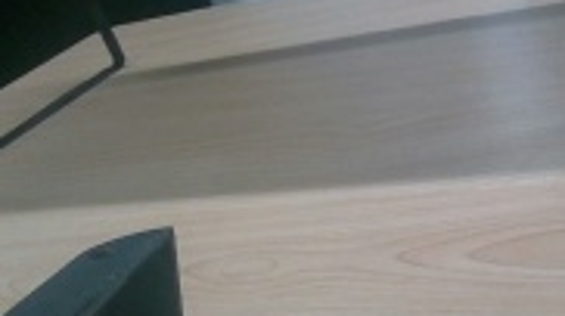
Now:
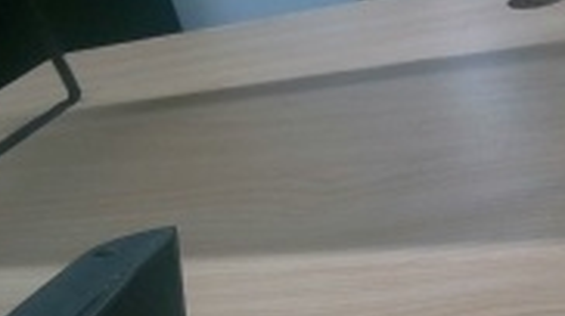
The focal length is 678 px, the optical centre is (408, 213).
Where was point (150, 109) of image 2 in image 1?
[191, 72]
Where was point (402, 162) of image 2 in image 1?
[433, 108]
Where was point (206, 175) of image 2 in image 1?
[244, 125]
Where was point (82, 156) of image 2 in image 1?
[126, 114]
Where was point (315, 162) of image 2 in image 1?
[349, 111]
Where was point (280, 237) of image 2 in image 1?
[316, 174]
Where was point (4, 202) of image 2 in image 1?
[54, 155]
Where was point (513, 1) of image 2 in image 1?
out of view
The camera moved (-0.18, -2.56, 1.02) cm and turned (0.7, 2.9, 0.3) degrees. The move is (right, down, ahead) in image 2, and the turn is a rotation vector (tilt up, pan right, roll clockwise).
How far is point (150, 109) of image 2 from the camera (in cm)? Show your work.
Same point in image 1: (191, 72)
Lens distortion: small
Without the rotation = (191, 72) rotated by (-0.7, -2.9, -0.3) degrees = (152, 79)
Parallax in y = 79 - 109 = -30 px
Pixels from centre = 79 - 213 = -134 px
Depth = (focal length * move down - pixels from centre * move ahead) / parallax = (678 * (-2.56) - (-134) * 1.02) / (-30) = (-1735.68 - (-136.68)) / (-30) = -1599 / (-30) = 53.3 cm
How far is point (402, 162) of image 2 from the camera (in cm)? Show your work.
Same point in image 1: (433, 108)
Lens distortion: small
Without the rotation = (433, 108) rotated by (-0.7, -2.9, -0.3) degrees = (398, 116)
Parallax in y = 116 - 162 = -46 px
Pixels from centre = 116 - 213 = -97 px
Depth = (focal length * move down - pixels from centre * move ahead) / parallax = (678 * (-2.56) - (-97) * 1.02) / (-46) = (-1735.68 - (-98.94)) / (-46) = -1636.74 / (-46) = 35.6 cm
